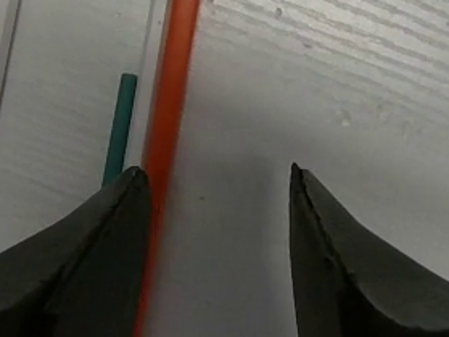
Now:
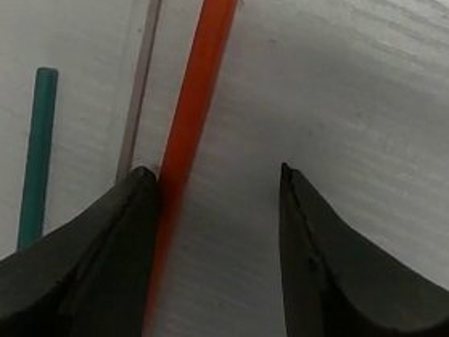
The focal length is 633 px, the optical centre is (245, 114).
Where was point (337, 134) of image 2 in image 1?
[361, 123]
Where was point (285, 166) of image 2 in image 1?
moved
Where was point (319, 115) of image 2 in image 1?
[346, 107]
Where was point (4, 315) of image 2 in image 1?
on the gripper
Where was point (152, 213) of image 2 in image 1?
on the gripper
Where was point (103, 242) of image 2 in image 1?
on the gripper
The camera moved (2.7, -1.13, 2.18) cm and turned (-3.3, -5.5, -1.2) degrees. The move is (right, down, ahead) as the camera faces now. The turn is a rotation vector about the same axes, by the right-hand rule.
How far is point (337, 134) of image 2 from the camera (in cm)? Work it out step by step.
In image 1: (361, 123)
Lens distortion: small
With the camera's turn undone = (361, 123) rotated by (3.3, 5.5, 1.2) degrees = (425, 89)
Shift in x = 425 − 337 = 88 px
Pixels from centre = 425 − 245 = 180 px
Depth = (focal length × move right − pixels from centre × move ahead) ÷ shift = (633 × 2.7 − 180 × 2.18) ÷ 88 = (1709.1 − 392.4) ÷ 88 = 1316.7 ÷ 88 = 15.0 cm
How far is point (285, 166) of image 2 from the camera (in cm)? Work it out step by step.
In image 1: it moved, so can't triangulate
Depth ≈ 14.5 cm
